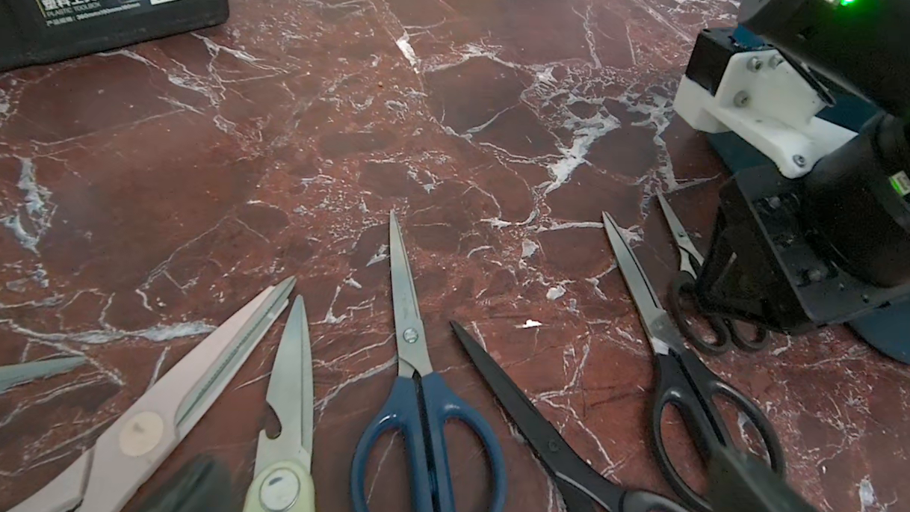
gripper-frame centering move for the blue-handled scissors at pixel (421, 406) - left by 2.2 centimeters and down by 10.5 centimeters
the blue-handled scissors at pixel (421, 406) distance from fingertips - 15.0 centimeters
